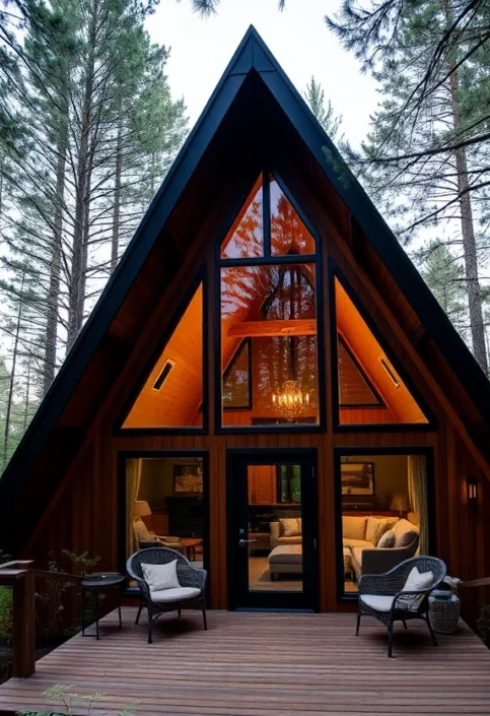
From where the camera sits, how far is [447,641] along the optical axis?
4.71 meters

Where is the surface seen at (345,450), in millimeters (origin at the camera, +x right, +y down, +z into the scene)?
(1250, 1157, 5859)

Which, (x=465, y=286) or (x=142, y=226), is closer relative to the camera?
(x=142, y=226)

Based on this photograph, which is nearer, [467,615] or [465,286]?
[467,615]

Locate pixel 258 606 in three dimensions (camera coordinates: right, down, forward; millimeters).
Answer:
(168, 3103, 5751)

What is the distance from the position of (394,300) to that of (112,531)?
4603mm

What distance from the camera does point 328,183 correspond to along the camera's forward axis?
233 inches

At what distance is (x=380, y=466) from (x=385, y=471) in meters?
0.08

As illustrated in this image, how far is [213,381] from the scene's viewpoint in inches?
248

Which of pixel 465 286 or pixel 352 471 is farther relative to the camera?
pixel 465 286

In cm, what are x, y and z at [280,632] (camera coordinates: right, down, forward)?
(39, 301, 502)

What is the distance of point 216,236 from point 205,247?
0.67 ft

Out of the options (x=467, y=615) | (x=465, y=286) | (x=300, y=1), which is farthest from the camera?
(x=465, y=286)

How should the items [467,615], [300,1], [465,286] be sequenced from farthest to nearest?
[465,286] > [467,615] > [300,1]

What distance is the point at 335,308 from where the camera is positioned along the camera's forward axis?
6.20 metres

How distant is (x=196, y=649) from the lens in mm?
4614

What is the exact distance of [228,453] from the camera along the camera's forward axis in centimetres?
610

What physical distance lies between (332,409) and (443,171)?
815 centimetres

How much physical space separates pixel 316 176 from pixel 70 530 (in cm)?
549

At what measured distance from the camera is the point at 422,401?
5.81m

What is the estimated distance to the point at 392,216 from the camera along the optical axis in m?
7.82

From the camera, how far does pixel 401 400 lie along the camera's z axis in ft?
19.5

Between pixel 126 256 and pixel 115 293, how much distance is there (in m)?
0.42
